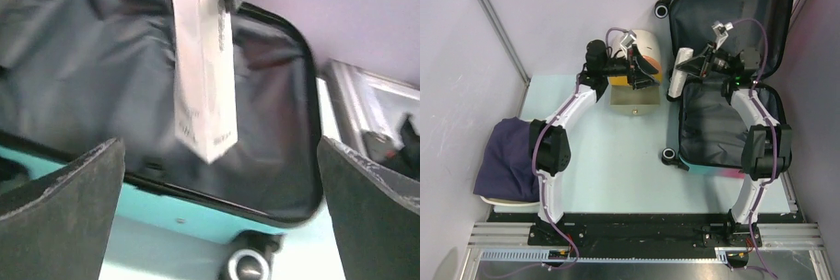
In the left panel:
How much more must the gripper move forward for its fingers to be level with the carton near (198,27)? approx. 4.8 centimetres
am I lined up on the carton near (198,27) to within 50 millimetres yes
